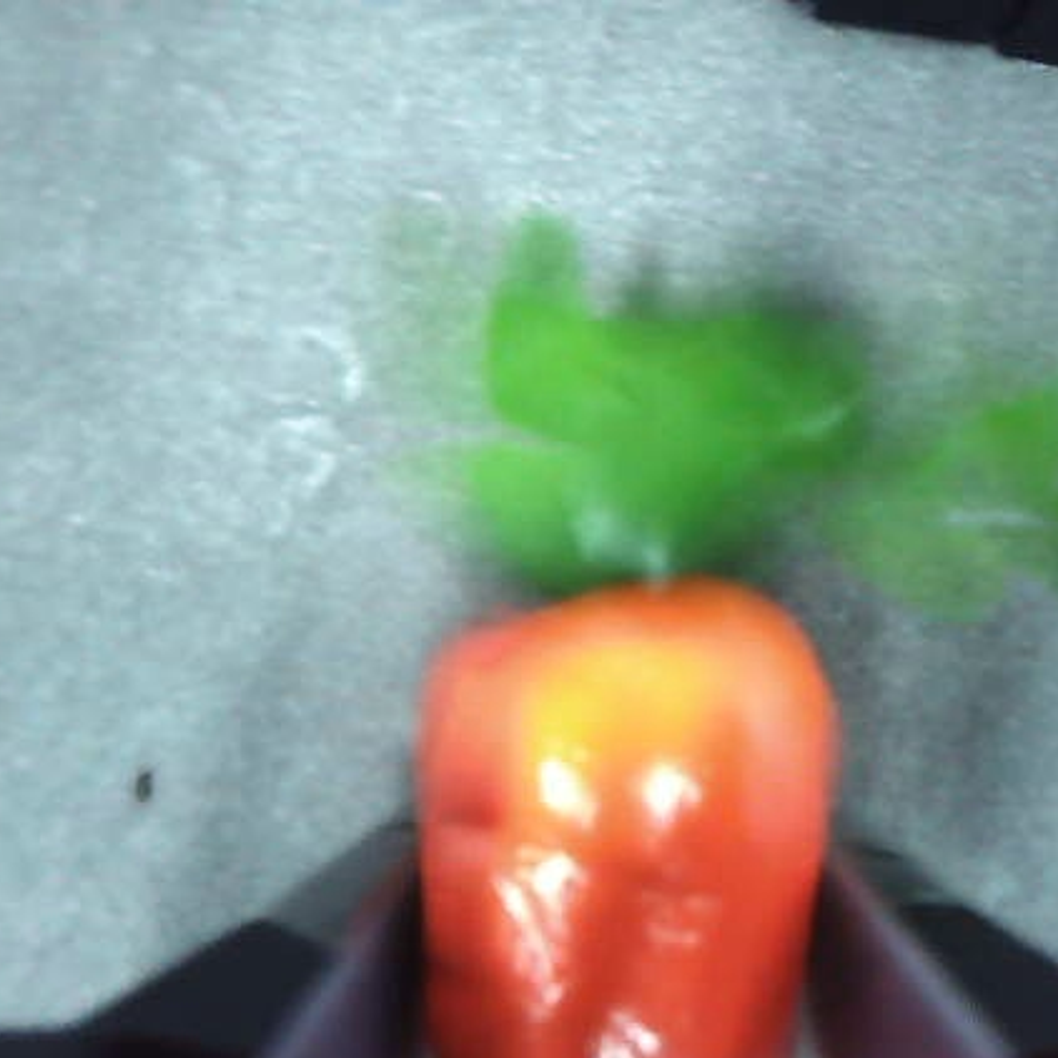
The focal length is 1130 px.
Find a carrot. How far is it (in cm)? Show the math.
Location: (628, 728)
Endpoints: (424, 891), (816, 891)
Apparent size = 816 − 424 = 392 px
Physical size ≈ 3.6 cm
Distance = focal length × physical size ÷ apparent size = 1130 × 3.6 ÷ 392 = 10.4 cm
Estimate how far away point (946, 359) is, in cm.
14.4
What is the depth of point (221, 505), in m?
0.145
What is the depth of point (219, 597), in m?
0.143
